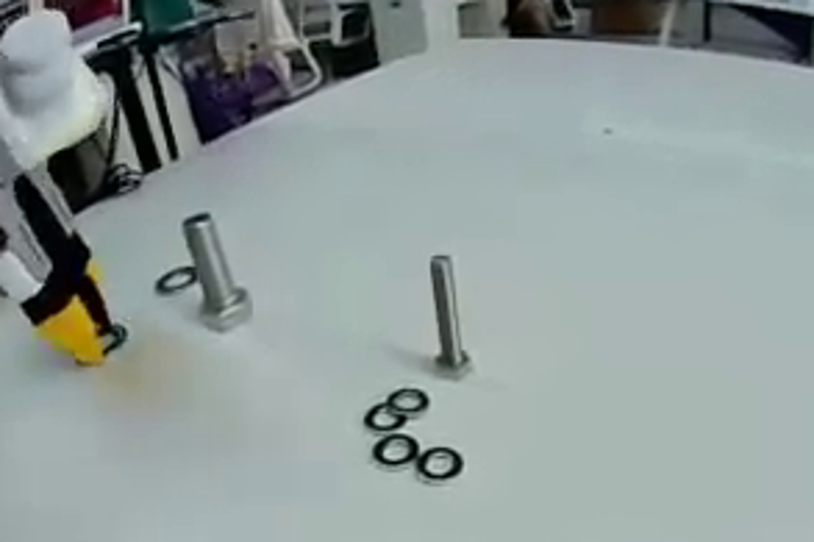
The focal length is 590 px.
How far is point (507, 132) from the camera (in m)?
0.568
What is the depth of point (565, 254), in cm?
35.4
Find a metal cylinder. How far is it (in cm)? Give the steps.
Location: (220, 298)
Edge pixels: (206, 216), (229, 327)
Apparent span = sqrt((229 - 206)^2 + (327 - 216)^2) = 113 px
Real span: about 6.9 cm
Depth = focal length * real span / apparent span = 590 * 6.9 / 113 = 36.0 cm
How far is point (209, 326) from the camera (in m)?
0.354
